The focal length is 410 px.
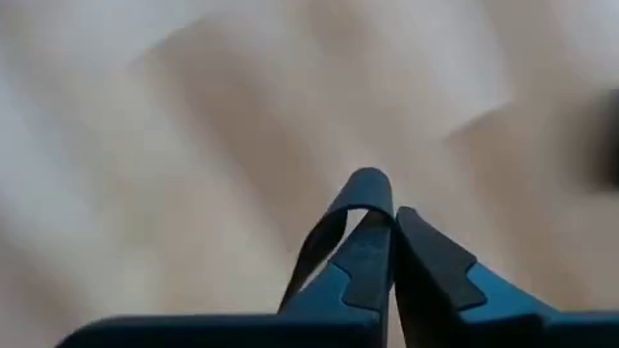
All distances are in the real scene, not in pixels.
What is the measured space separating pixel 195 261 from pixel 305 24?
0.392ft

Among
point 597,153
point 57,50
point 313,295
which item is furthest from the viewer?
point 597,153

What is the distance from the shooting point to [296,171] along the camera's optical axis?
19.4cm

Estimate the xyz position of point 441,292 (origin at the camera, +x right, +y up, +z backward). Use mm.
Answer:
(21, -18, -63)

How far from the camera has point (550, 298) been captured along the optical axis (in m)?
0.22

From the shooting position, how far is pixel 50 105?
182mm

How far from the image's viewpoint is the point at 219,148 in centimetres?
19.0

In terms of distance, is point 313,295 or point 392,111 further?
point 392,111

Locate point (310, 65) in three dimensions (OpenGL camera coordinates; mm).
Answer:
(1, 48, -183)

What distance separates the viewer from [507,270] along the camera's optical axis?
0.21 metres

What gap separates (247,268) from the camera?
0.20 meters

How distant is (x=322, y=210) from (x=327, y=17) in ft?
0.29

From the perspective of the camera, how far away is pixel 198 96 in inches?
7.24

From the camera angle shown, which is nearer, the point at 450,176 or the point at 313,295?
the point at 313,295

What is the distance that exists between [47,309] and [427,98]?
199 millimetres

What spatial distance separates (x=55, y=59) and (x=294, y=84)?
0.10 m

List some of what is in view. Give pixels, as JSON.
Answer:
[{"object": "thin black rubber band", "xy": [321, 244]}]

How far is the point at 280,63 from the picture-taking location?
0.596 feet
